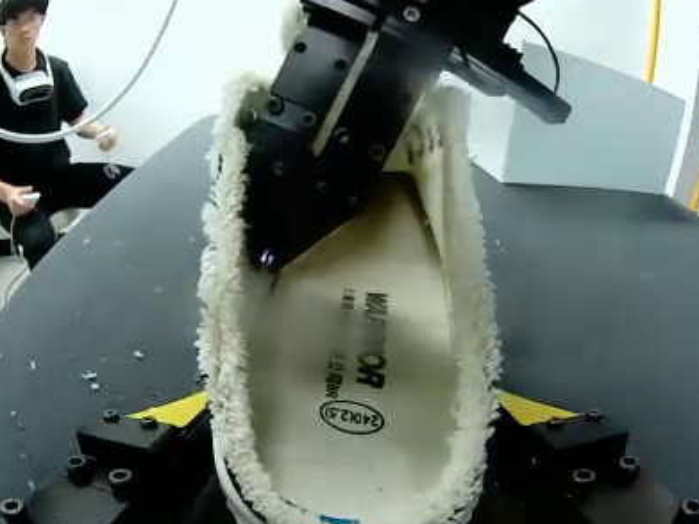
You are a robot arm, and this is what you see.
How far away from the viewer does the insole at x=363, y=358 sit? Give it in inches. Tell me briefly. 4.0 inches, roughly.
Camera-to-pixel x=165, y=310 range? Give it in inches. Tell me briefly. Depth: 6.6 inches.
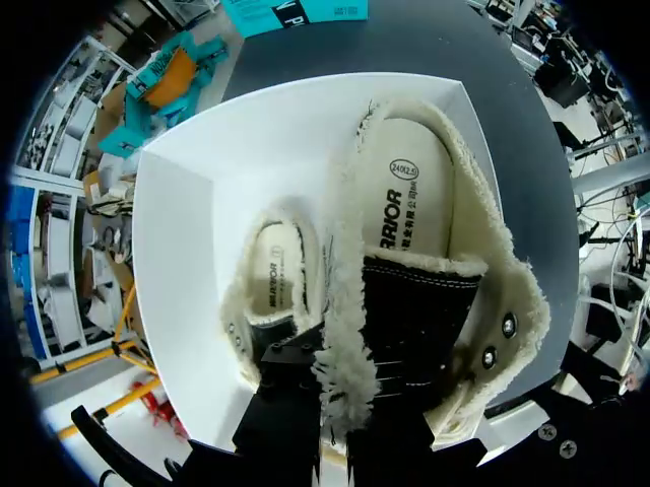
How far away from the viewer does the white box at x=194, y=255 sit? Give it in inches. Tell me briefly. 9.3 inches, roughly.
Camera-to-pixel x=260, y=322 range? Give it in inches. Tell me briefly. Depth: 7.5 inches.
